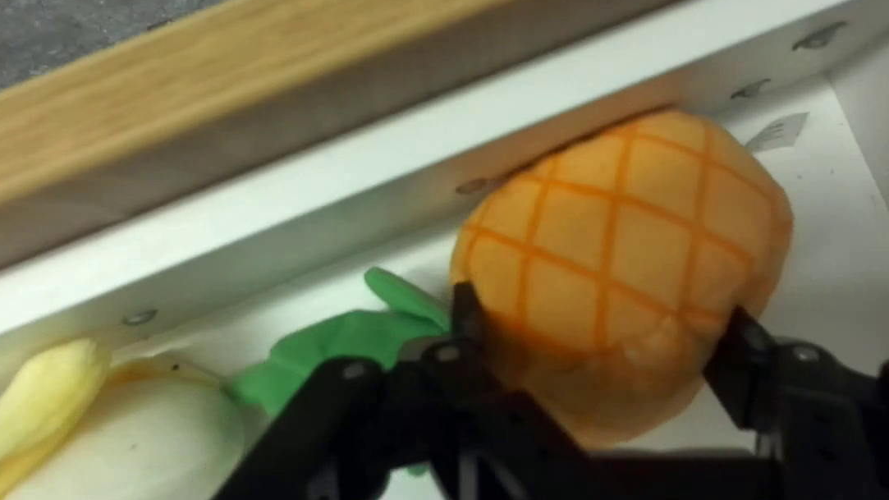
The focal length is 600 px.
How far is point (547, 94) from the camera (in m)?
0.128
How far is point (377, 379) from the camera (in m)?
0.116
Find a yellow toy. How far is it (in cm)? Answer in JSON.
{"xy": [48, 398], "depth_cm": 15.5}
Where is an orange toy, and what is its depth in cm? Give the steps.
Pixel: (616, 254)
Opposite edges: (516, 175), (717, 340)
Span in the image = √((717 - 516)² + (340 - 175)²) = 260 px
Physical span ≈ 6.5 cm
Depth = focal length × physical span / span in the image = 600 × 6.5 / 260 = 15.0 cm
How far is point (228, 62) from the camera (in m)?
0.099
